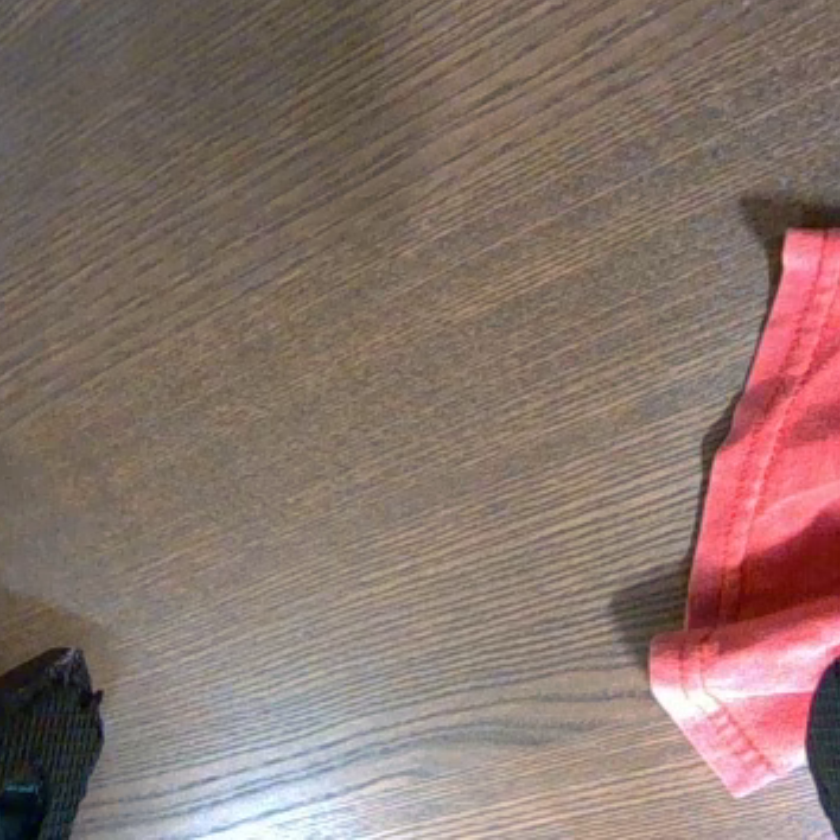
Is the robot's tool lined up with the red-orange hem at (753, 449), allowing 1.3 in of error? No
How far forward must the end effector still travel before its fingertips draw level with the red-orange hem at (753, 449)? 4.5 in
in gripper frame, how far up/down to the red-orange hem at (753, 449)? Down 1.0 in
